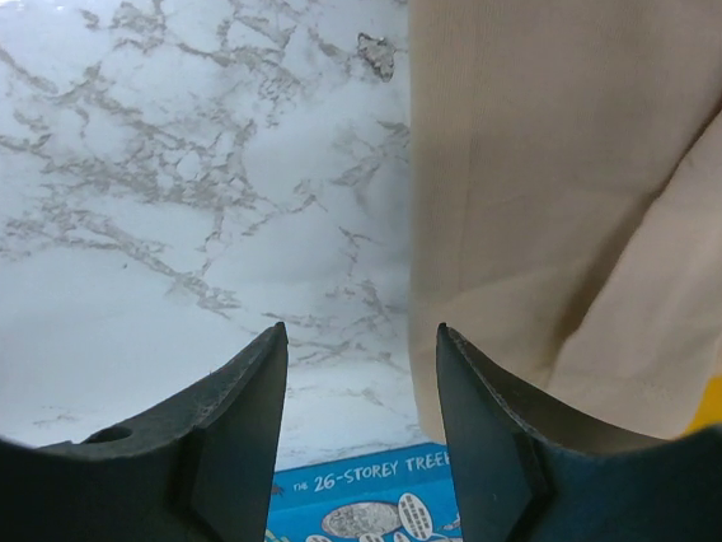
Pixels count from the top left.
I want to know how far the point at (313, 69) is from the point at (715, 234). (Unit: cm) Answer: roughly 13.3 cm
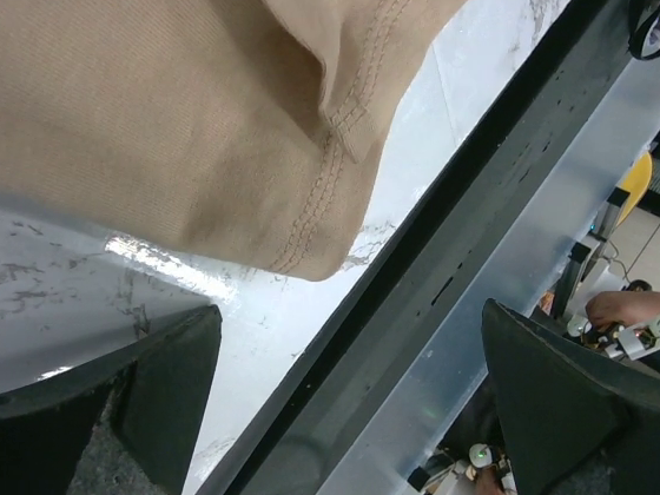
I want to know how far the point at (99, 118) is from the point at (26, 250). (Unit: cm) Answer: roughly 3.2 cm
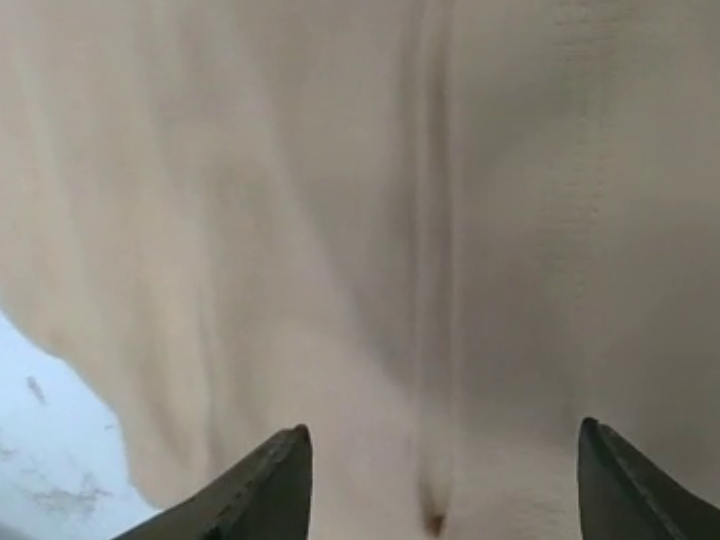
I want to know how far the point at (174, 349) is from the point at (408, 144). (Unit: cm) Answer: roughly 11.0 cm
